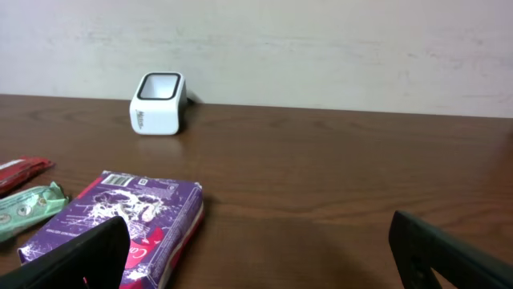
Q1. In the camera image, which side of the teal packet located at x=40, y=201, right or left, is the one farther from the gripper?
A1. left

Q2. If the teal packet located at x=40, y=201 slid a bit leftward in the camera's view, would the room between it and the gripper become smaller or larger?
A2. larger

